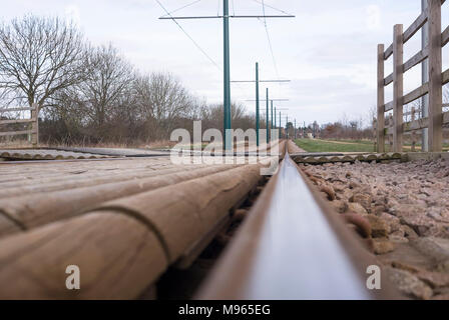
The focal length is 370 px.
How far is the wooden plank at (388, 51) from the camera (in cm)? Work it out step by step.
Edge pixels: (391, 43), (384, 59)
True size ~ 39.2 cm
Apparent size = sqrt((391 - 384)**2 + (59 - 43)**2) = 17 px
Distance = focal length * true size / apparent size = 370 * 39.2 / 17 = 853.2 cm
